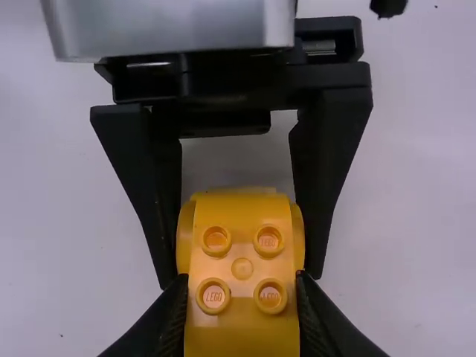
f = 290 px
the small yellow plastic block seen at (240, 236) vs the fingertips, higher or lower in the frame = higher
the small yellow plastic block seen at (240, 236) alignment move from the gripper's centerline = 0.0 centimetres left; 1.8 centimetres up
